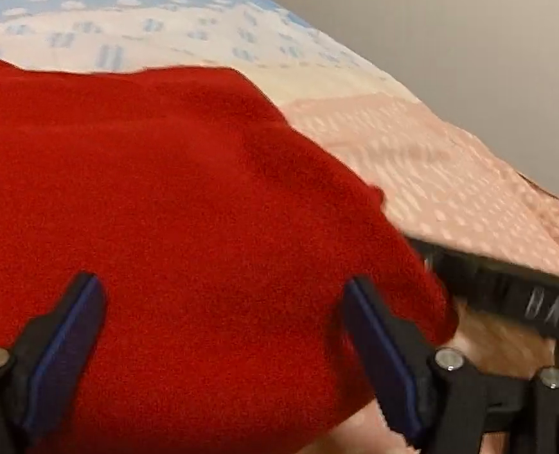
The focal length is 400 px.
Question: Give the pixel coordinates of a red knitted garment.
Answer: (154, 227)

